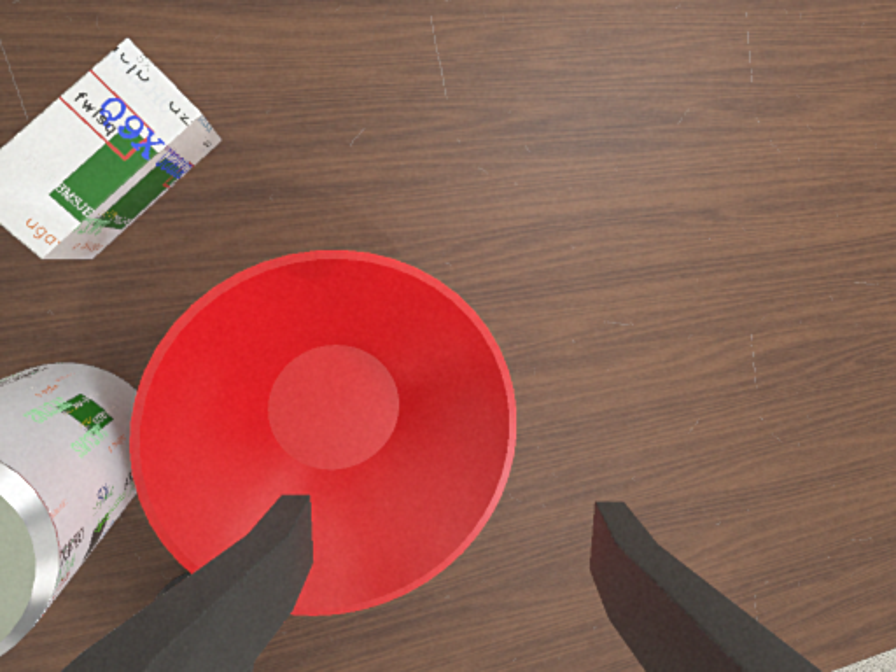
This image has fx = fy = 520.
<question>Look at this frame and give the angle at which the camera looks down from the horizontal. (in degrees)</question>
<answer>74</answer>
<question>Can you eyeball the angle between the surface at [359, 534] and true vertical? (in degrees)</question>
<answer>41</answer>
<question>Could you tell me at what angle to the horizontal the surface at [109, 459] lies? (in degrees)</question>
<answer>90</answer>
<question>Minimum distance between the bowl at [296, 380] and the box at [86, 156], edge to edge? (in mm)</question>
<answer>50</answer>
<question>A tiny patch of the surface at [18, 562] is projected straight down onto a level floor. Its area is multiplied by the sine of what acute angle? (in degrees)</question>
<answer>90</answer>
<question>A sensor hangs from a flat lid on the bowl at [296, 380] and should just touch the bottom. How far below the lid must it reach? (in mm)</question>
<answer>50</answer>
